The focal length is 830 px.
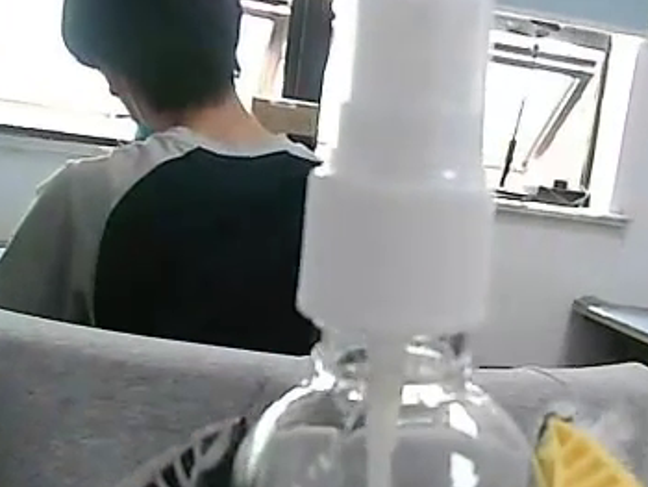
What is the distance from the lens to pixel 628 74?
297.1 centimetres

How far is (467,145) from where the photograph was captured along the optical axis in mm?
102

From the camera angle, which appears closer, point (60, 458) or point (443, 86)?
point (443, 86)

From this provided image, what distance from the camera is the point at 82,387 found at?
478 millimetres

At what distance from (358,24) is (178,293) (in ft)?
2.560

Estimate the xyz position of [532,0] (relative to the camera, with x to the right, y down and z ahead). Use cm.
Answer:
(68.1, -79.1, 274.7)

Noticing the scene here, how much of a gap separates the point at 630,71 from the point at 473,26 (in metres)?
3.126

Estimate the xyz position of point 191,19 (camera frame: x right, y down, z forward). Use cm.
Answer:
(-14.1, -23.8, 90.1)

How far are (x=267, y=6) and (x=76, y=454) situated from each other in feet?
7.472

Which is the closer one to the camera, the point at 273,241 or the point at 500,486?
the point at 500,486

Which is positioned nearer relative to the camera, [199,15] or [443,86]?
[443,86]

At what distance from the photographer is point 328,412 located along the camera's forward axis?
106 mm

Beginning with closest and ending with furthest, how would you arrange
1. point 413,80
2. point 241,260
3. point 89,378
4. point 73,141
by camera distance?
point 413,80 → point 89,378 → point 241,260 → point 73,141

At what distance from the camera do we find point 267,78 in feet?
8.596

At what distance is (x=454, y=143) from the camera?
0.100 metres

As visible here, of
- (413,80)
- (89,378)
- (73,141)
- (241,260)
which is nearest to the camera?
(413,80)

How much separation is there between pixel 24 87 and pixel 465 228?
261.2 centimetres

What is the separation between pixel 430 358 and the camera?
0.344ft

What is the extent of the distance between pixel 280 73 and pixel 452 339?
2568 millimetres

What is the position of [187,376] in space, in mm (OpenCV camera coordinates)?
(-78, 77, 481)

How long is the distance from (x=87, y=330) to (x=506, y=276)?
2.636 meters

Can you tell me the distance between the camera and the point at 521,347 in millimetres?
3022

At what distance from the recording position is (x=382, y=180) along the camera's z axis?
0.329 ft
